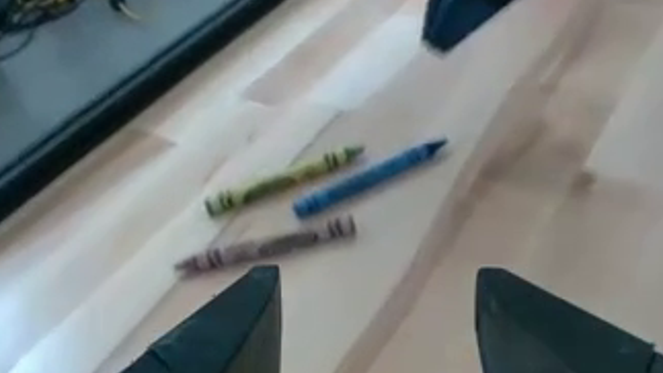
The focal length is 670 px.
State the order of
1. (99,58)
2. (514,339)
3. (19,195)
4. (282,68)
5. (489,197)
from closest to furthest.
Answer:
(514,339), (489,197), (19,195), (282,68), (99,58)

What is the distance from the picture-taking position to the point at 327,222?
1.090 ft

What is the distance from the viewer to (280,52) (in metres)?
0.472

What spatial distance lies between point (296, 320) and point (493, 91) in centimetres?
18.9

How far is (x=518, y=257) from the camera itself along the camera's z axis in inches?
11.81

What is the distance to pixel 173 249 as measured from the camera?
344 millimetres

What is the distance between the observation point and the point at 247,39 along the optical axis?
1.621 feet

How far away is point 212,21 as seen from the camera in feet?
1.609

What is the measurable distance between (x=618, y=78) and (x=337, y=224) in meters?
0.188

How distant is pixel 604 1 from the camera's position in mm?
447

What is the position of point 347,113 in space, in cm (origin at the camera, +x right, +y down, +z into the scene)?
(1.0, -4.4, 40.3)

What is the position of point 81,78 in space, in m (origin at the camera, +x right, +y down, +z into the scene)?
(-0.865, -0.372, 2.272)

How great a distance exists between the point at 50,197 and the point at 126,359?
0.469 ft

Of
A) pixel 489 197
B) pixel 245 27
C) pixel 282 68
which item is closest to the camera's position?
pixel 489 197

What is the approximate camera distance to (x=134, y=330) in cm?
30.7

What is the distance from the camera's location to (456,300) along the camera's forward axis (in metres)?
0.289

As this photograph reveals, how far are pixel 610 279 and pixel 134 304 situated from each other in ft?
0.711

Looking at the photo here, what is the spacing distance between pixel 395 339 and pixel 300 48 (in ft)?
0.843

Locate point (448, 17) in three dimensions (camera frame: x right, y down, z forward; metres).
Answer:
(0.053, -0.077, 0.302)

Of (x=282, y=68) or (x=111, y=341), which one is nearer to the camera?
(x=111, y=341)

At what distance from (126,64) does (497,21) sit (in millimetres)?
2034

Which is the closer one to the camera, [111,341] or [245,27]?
[111,341]

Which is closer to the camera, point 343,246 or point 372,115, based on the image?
point 343,246
